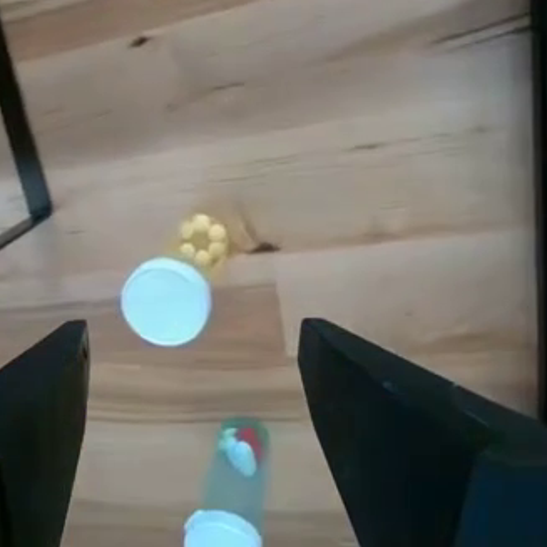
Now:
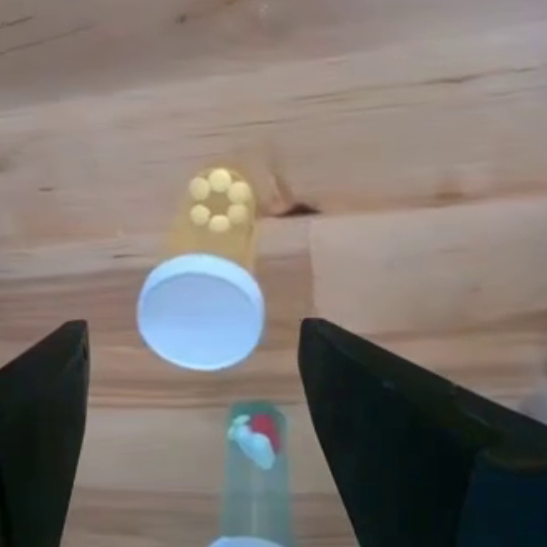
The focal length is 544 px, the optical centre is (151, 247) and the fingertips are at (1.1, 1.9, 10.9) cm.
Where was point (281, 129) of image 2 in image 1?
[246, 185]
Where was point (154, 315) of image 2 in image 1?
[135, 300]
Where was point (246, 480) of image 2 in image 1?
[228, 480]
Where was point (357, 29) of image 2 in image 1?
[294, 111]
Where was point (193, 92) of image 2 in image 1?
[181, 158]
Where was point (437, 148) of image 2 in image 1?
[363, 197]
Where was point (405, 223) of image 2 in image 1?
[347, 258]
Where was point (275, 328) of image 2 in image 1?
[255, 349]
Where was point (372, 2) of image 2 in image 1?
[302, 92]
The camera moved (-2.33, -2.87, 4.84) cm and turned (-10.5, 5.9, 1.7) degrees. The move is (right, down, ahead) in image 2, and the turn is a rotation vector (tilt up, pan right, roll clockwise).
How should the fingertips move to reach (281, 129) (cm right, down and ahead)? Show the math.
Same point in image 1: (246, 185)
Lens distortion: small
Corrected for the turn = (246, 185) rotated by (10.5, -5.9, -1.7) degrees = (188, 80)
Parallax in x = 188 - 281 = -93 px
Pixels from centre = 188 - 151 = 37 px
Depth = (focal length * move right - pixels from centre * move ahead) / parallax = (544 * (-2.33) - 37 * 4.84) / (-93) = (-1267.52 - 179.08) / (-93) = -1446.6 / (-93) = 15.6 cm
Right of the camera = (x - centre x) * depth / focal length = (281 - 151) * 15.6 / 544 = 3.7 cm
Down from the camera = (y - centre y) * depth / focal length = (129 - 247) * 15.6 / 544 = -3.4 cm
From the fingertips = (right, down, depth) - fingertips = (3.7, -3.4, 15.6) - (1.1, 1.9, 10.9) = (2.6, -5.3, 4.7) cm
Would closing now pinch that exact spot? no
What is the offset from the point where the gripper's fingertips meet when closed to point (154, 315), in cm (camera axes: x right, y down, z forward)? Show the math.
Same point in image 1: (135, 300)
Lens distortion: small
Corrected for the turn = (135, 300) rotated by (10.5, -5.9, -1.7) degrees = (79, 201)
Parallax in y = 201 - 315 = -114 px
Pixels from centre = 201 - 247 = -46 px
Depth = (focal length * move down - pixels from centre * move ahead) / parallax = (544 * (-2.87) - (-46) * 4.84) / (-114) = (-1561.28 - (-222.64)) / (-114) = -1338.64 / (-114) = 11.7 cm
Right of the camera = (x - centre x) * depth / focal length = (154 - 151) * 11.7 / 544 = 0.1 cm
Down from the camera = (y - centre y) * depth / focal length = (315 - 247) * 11.7 / 544 = 1.5 cm
From the fingertips = (right, down, depth) - fingertips = (0.1, 1.5, 11.7) - (1.1, 1.9, 10.9) = (-1.0, -0.4, 0.8) cm
Would closing now pinch that exact spot? maybe
